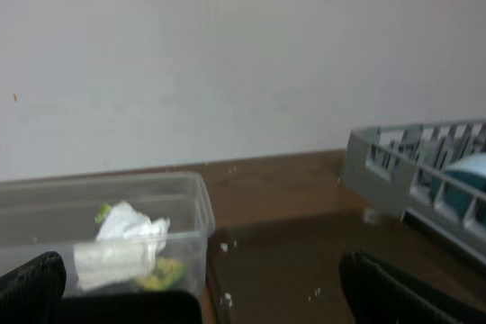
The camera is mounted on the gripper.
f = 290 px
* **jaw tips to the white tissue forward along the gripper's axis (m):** 0.138
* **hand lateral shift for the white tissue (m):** 0.084 to the left
